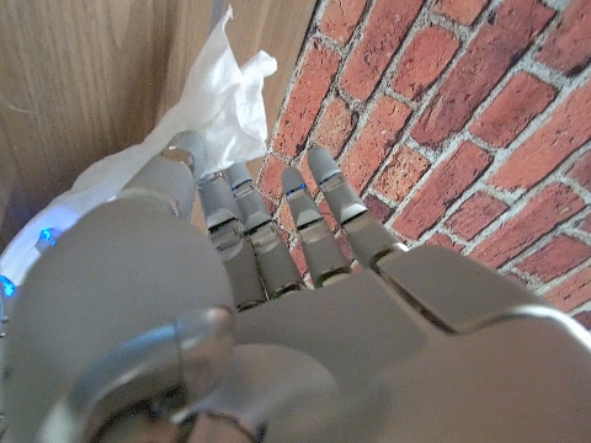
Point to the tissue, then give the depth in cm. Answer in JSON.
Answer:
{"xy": [205, 111], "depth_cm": 13.2}

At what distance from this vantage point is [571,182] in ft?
1.475

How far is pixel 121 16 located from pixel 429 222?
52.8 cm

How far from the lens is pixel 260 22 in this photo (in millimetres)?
294

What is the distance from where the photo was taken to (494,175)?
1.546 feet

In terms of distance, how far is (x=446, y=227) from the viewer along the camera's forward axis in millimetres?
531

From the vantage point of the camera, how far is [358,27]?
1.406 feet

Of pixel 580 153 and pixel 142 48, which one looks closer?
pixel 142 48

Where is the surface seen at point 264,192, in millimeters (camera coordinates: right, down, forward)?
(-75, -60, 615)

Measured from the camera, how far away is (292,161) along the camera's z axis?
1.836 ft

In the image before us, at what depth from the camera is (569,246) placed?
492mm

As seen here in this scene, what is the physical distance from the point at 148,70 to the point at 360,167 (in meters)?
0.408

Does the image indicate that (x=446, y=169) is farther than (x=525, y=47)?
Yes

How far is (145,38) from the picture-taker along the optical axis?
0.165 metres

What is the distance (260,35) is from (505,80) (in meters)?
0.335

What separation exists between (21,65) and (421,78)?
464mm

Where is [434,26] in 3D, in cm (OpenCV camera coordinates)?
(18.3, -24.2, 40.6)
